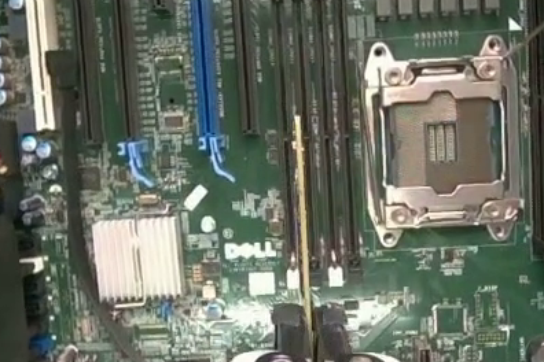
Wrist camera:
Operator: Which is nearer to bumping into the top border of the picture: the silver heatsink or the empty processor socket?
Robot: The empty processor socket
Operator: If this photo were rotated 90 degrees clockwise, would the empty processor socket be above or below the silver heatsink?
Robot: Below
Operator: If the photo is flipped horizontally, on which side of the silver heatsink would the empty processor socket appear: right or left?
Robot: Left
